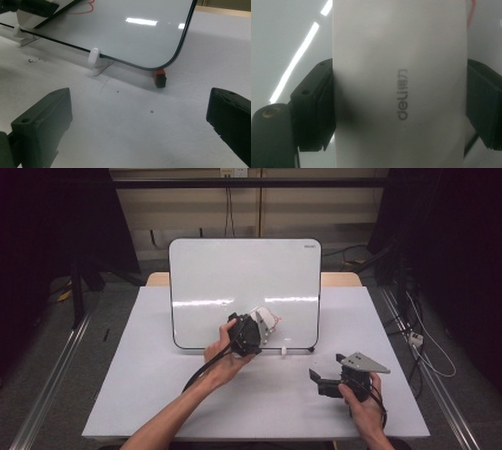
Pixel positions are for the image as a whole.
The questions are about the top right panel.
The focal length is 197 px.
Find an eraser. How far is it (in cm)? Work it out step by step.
Pixel: (399, 63)
Edges: (332, 58), (466, 58)
Apparent size = 466 − 332 = 134 px
Real size ≈ 5.9 cm
Depth = focal length × real size / apparent size = 197 × 5.9 / 134 = 8.7 cm
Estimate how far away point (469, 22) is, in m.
0.119
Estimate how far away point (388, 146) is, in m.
0.087
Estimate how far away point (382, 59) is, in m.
0.085
